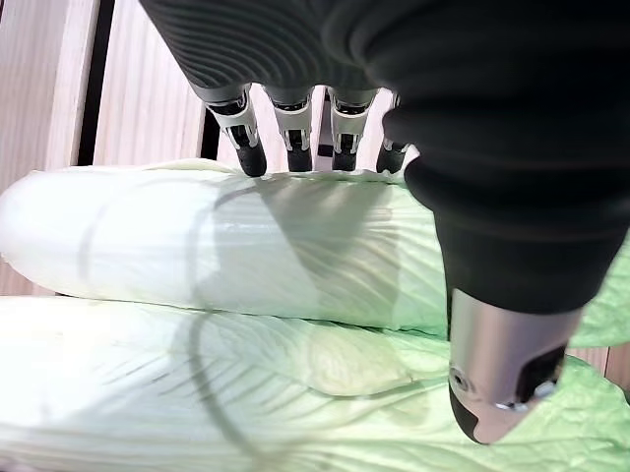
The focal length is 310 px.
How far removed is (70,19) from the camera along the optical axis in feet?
0.680

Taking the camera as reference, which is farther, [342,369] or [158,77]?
[158,77]

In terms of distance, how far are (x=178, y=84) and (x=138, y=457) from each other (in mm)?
232

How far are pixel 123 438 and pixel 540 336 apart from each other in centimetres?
15.4

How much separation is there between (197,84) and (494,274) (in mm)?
100

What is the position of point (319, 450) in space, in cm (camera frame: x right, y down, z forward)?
(-0.1, 8.0, 12.6)

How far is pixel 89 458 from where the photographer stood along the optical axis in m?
0.123

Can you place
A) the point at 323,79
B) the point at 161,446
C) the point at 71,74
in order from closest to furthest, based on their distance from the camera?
the point at 323,79
the point at 161,446
the point at 71,74

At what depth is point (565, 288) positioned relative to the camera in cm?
6.3

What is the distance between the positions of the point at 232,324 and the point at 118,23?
0.742 feet

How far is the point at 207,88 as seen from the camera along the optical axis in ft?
0.324

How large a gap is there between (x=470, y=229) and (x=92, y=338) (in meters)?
0.172

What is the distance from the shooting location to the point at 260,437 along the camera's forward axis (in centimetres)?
12.9

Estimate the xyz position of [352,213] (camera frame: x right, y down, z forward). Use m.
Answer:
(0.014, -0.019, 0.140)

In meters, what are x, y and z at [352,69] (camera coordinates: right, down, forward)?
(0.008, -0.046, 0.076)

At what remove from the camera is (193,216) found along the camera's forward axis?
0.151 m

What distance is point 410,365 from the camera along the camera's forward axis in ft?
0.468

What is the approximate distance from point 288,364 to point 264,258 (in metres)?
0.051

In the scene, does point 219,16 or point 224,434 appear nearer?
point 219,16

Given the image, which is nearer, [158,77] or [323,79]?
[323,79]

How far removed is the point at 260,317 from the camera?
0.524 feet

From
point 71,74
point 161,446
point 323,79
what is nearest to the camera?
point 323,79

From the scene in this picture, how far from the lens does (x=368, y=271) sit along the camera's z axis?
143 mm
